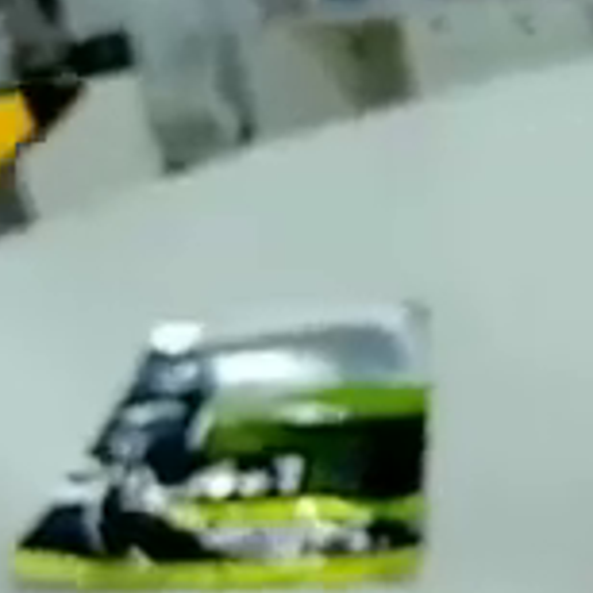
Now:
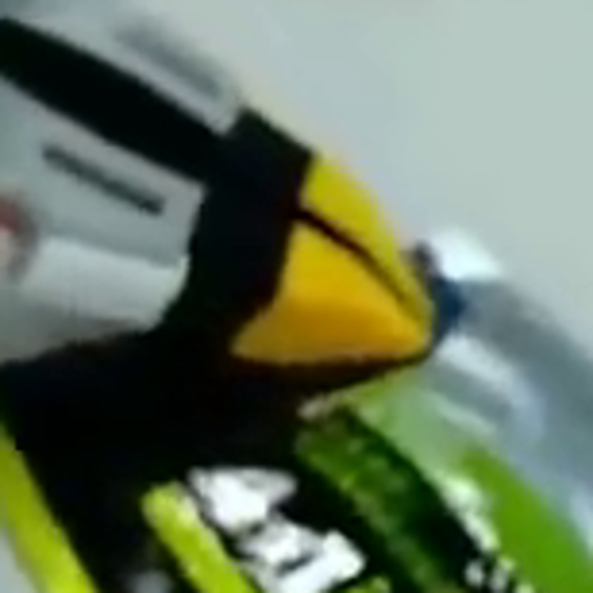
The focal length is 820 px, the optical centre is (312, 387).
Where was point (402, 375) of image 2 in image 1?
moved
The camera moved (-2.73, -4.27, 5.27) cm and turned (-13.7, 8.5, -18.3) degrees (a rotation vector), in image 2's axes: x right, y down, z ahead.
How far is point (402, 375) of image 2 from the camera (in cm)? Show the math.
Same point in image 1: it moved, so can't triangulate
Depth ~ 20.4 cm
